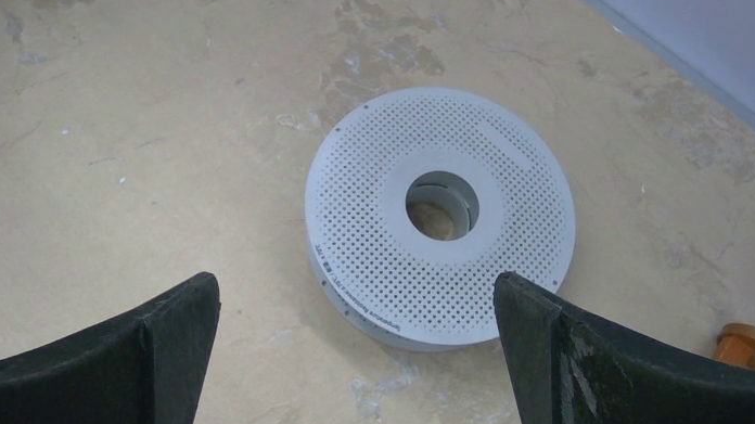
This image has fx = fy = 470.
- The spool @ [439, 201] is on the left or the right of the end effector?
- Right
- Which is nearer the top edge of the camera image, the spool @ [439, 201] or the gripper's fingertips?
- The spool @ [439, 201]
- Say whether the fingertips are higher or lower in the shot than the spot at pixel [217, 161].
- Lower
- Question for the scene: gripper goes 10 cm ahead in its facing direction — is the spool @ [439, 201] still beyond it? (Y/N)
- Y
